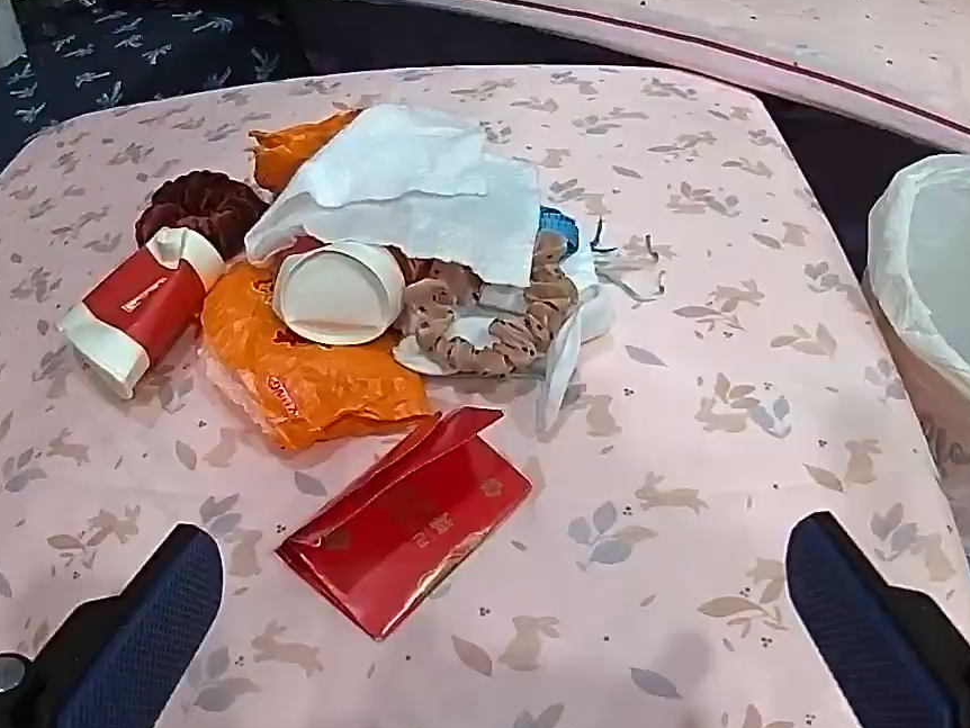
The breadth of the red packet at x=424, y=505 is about 5.0 cm.
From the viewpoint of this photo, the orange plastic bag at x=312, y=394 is 29.6 cm away.
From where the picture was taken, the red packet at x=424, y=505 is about 26.6 cm away.
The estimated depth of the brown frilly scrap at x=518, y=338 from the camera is 30.4 cm.
